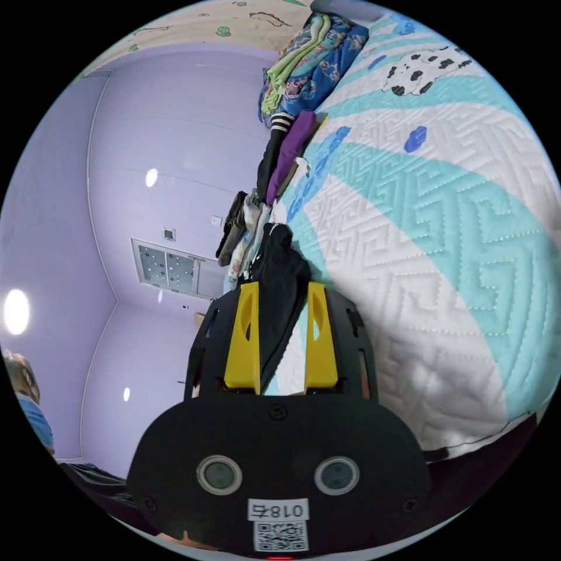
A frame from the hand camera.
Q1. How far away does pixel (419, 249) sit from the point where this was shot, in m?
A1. The depth is 0.07 metres.

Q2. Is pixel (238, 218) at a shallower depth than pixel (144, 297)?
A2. yes

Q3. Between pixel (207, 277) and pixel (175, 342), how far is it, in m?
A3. Around 1.21 metres.

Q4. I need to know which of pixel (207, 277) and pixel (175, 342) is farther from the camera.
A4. My answer is pixel (175, 342).

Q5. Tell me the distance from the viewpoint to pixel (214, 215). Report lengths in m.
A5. About 1.30 metres.

